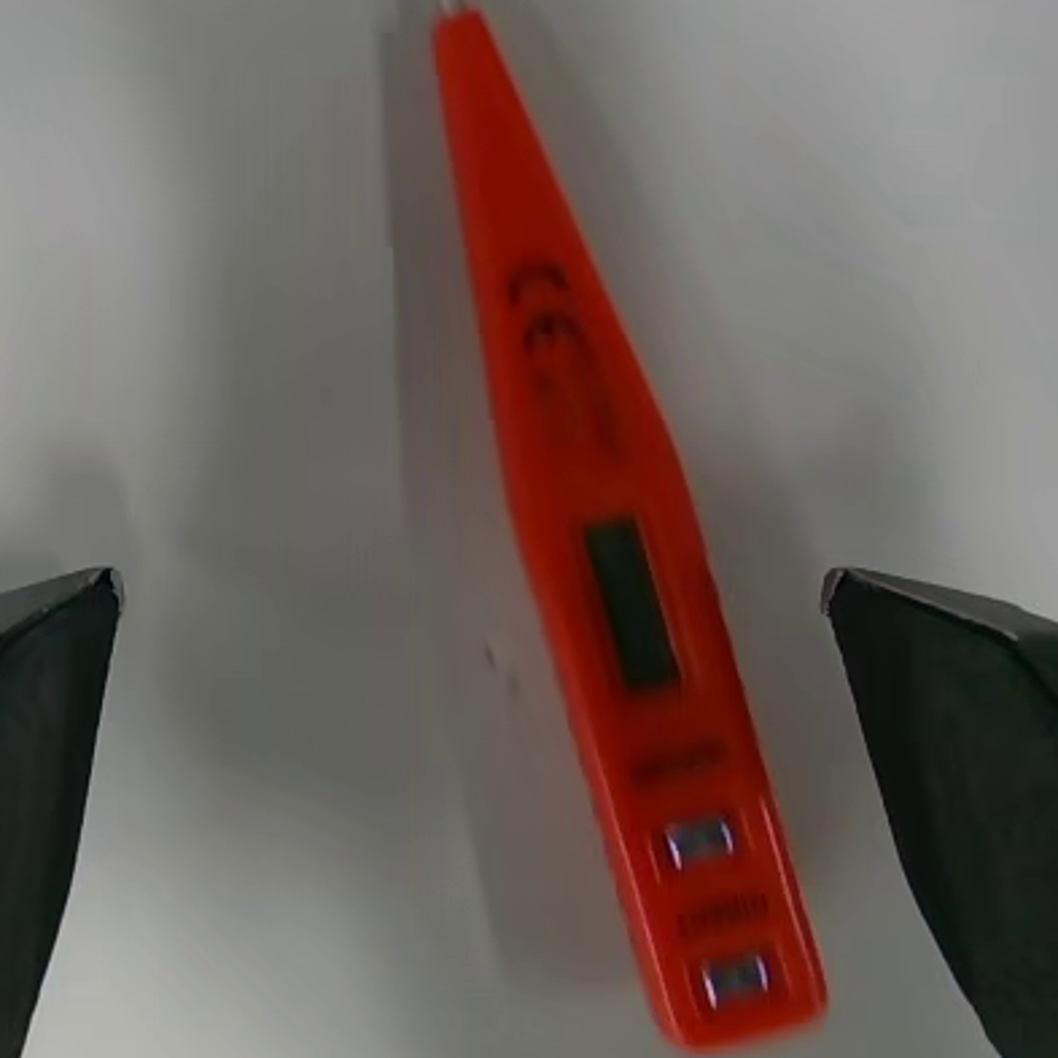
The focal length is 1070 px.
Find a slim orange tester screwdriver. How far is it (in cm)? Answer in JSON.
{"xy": [609, 553], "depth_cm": 9.8}
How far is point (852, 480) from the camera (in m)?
0.103
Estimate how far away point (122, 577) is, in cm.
10.3
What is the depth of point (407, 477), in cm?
10.1
